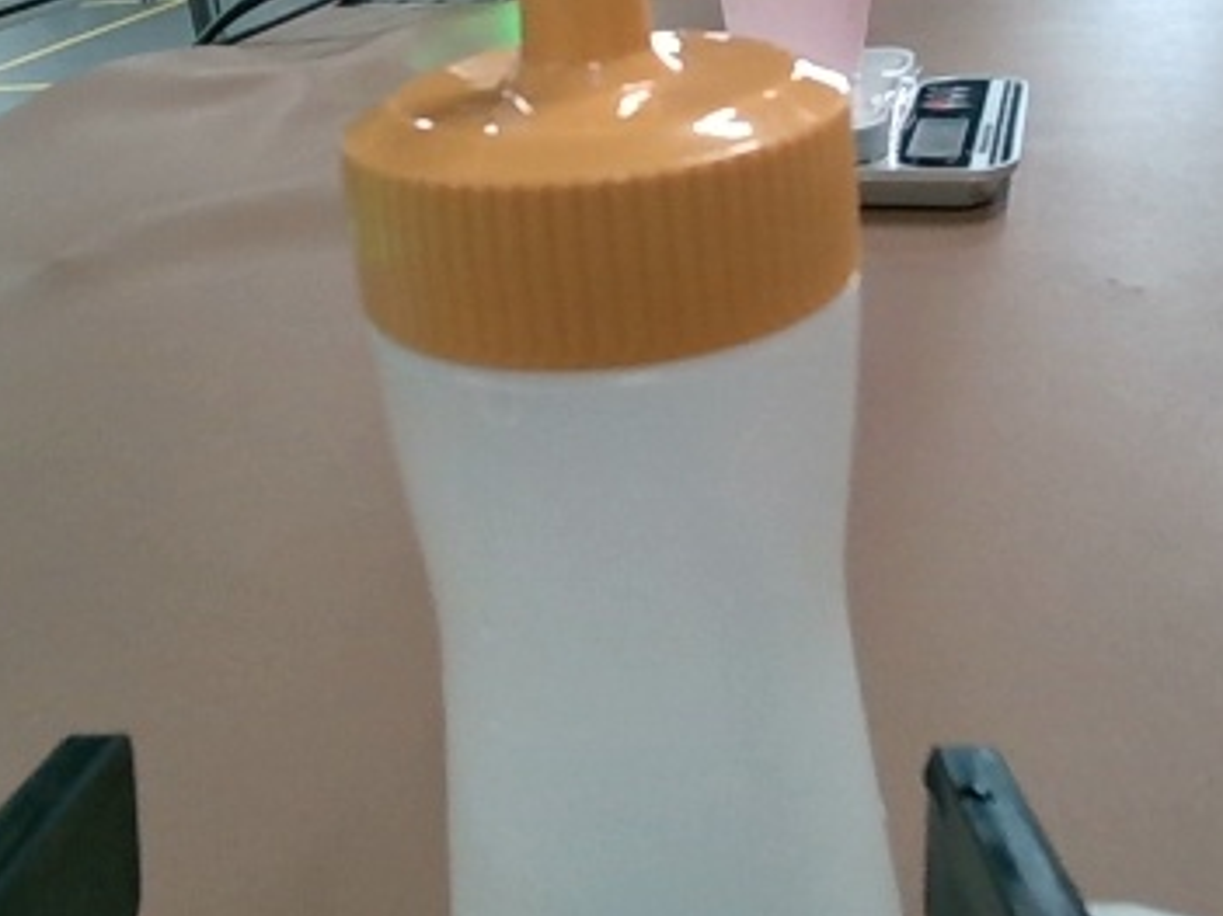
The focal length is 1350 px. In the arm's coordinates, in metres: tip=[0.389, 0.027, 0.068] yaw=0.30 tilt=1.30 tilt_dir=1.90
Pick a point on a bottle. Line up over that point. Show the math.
Bottle: at (625, 590)
Spot straight below the gripper: (544, 772)
Offset right in the picture ≈ 0.014 m
Offset up in the picture ≈ -0.019 m (measured parallel to the ground, though from here the point appears above the landing spot)
Picture right, in the arm's axes = (cos(yaw), sin(yaw)) = (cos(0.30), sin(0.30)) = (0.955, 0.296)
Picture up, in the arm's axes = (-sin(yaw), cos(yaw)) = (-0.296, 0.955)
Move = offset right × picture right + offset up × picture up = 0.014 × (0.955, 0.296) + (-0.019) × (-0.296, 0.955) = (0.019, -0.014) m
Goal = tip + move = (0.389, 0.027) + (0.019, -0.014) = (0.408, 0.013) m
Length of the move = √(0.019² + (-0.014)²) = 0.024 m
Already lined up (within 0.02 m)? 0.024 ≥ 0.02, so no
